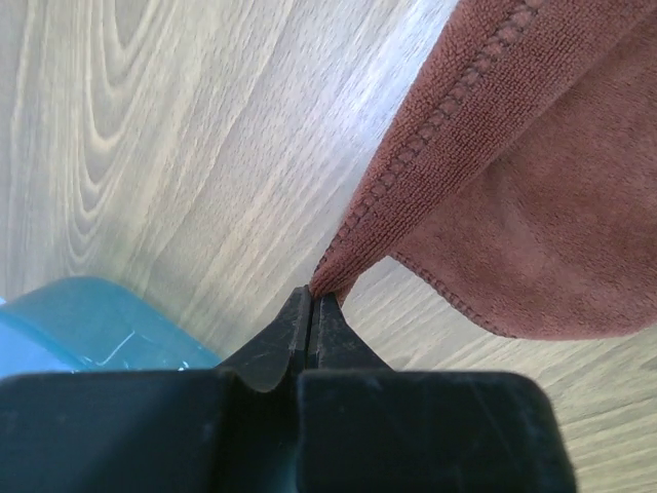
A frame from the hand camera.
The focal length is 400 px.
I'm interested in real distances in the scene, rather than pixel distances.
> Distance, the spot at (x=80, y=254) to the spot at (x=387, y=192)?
25.2 cm
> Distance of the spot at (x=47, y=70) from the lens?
21.2 cm
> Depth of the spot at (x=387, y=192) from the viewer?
14.3 cm
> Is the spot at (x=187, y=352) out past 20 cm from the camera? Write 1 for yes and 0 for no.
1
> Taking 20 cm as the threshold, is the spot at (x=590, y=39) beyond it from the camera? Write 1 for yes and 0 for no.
0
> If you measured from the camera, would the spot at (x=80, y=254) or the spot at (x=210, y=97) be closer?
The spot at (x=210, y=97)
